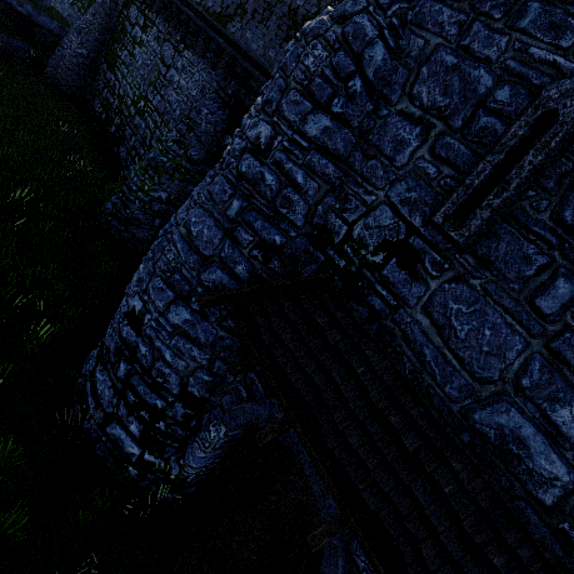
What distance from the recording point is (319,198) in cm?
631

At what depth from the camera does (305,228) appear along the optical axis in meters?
6.52

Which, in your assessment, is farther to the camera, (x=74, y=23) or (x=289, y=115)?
(x=74, y=23)

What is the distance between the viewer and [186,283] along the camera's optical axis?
7443mm

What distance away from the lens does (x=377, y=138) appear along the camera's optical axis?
19.0 feet

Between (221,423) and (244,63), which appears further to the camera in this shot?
(244,63)

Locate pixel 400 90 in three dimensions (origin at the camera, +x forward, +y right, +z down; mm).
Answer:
(5575, 1628, -2813)

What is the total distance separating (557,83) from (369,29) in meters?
2.75

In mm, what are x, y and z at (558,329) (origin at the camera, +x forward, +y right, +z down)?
(4178, 2856, 439)

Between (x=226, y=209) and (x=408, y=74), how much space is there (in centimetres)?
352

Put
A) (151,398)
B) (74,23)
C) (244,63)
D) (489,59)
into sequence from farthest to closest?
(74,23)
(244,63)
(151,398)
(489,59)

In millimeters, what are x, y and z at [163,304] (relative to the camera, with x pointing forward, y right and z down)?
(7617, -2331, 313)

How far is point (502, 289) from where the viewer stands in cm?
456

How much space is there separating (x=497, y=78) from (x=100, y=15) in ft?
76.0

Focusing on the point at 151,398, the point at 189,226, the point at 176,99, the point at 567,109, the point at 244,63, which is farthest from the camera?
the point at 176,99

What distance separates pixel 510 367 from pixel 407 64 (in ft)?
14.0

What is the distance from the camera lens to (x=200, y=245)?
23.7ft

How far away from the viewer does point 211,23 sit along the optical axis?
13504mm

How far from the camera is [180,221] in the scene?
757 centimetres

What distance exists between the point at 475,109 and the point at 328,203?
2388 millimetres

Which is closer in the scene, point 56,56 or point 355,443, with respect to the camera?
point 355,443

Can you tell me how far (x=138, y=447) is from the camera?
8.39m

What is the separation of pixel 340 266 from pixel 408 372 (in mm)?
1822
